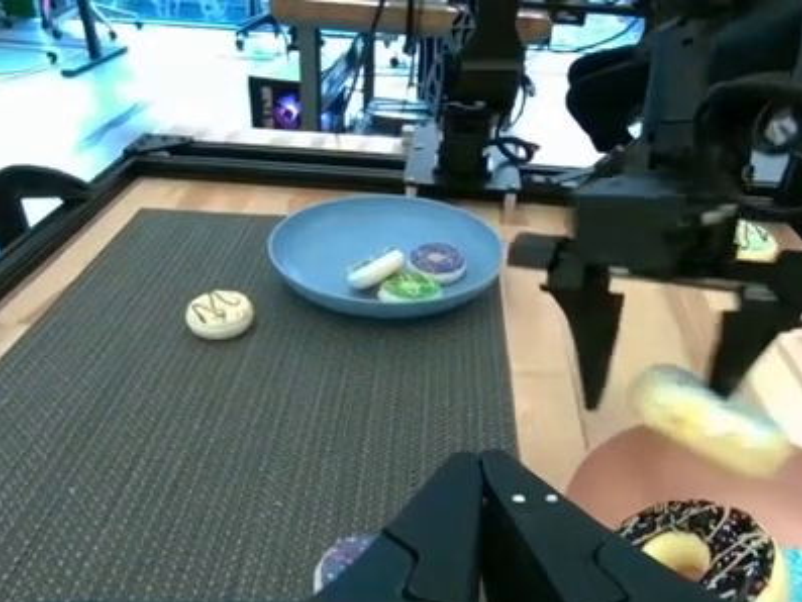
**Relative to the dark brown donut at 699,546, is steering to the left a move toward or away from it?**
away from

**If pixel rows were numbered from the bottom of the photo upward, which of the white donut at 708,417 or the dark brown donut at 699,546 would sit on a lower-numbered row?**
the dark brown donut

